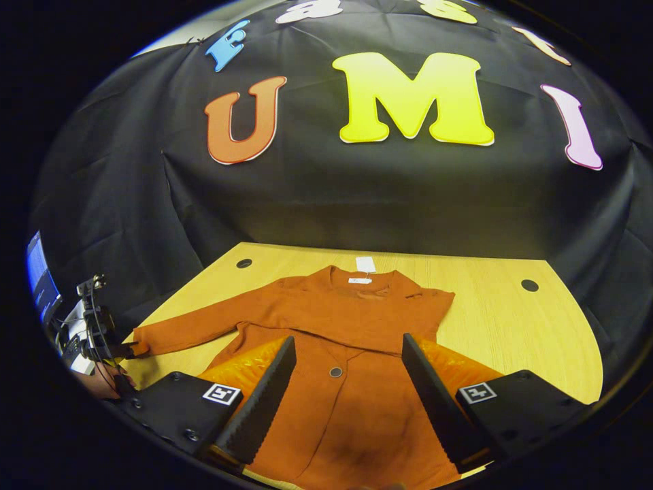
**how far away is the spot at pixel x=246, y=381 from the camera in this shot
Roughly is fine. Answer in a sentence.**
From where the picture was taken, the spot at pixel x=246, y=381 is about 8 centimeters away.

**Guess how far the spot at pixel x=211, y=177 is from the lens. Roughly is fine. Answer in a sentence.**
The photo places the spot at pixel x=211, y=177 at a depth of 67 centimeters.

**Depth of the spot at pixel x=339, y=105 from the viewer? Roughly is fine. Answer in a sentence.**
The camera is separated from the spot at pixel x=339, y=105 by 43 centimeters.

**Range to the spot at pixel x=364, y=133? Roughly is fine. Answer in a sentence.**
In this image, the depth of the spot at pixel x=364, y=133 is roughly 44 centimeters.

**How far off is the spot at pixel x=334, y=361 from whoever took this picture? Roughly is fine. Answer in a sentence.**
As far as I can tell, the spot at pixel x=334, y=361 is 31 centimeters from the camera.

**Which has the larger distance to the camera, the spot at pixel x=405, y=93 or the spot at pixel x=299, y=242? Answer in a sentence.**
Looking at the spot at pixel x=405, y=93 and the spot at pixel x=299, y=242, the one further back is the spot at pixel x=299, y=242.

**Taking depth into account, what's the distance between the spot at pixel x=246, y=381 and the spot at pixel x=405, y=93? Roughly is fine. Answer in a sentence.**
The 3D distance between the spot at pixel x=246, y=381 and the spot at pixel x=405, y=93 comes to 57 centimeters.

